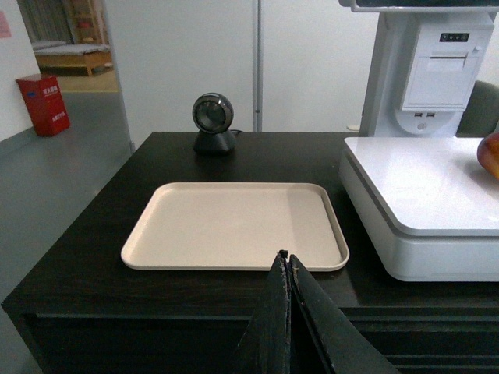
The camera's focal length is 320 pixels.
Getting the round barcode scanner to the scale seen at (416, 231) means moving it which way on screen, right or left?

right

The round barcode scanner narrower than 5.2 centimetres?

no

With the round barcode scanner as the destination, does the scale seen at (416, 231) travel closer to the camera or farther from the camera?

farther

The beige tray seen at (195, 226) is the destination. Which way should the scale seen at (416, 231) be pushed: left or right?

left

